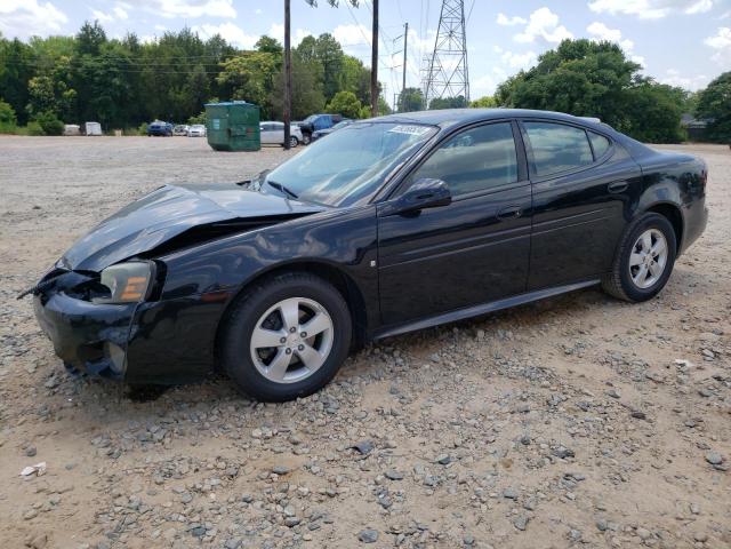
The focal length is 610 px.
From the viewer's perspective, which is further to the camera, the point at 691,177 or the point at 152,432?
the point at 691,177

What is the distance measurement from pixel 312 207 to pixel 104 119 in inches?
3096

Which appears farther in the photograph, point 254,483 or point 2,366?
point 2,366

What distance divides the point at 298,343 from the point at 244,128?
23.6 meters

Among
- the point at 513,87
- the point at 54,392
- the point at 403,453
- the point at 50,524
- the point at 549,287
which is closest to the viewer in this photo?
the point at 50,524

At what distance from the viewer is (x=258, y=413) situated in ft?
10.6

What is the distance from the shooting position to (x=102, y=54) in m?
76.1

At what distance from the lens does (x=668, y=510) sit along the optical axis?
2486 millimetres

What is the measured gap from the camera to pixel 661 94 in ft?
132

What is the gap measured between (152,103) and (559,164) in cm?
8169

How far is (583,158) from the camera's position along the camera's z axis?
443 cm

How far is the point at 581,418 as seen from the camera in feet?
10.5

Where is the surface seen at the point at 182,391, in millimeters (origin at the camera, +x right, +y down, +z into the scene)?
(-1040, 664, 3445)

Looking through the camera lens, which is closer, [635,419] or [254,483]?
[254,483]

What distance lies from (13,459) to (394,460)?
70.6 inches

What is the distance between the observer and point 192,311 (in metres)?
3.00

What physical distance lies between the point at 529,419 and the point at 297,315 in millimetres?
1338

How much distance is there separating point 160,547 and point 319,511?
62 centimetres

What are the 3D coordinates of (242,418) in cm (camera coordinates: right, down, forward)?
(-65, 75, 319)

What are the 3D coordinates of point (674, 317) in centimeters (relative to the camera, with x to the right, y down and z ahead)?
(234, 32, 461)

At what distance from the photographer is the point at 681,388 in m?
3.52

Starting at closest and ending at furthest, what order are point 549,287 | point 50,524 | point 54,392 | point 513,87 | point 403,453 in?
point 50,524 → point 403,453 → point 54,392 → point 549,287 → point 513,87

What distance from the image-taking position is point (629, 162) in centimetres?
461
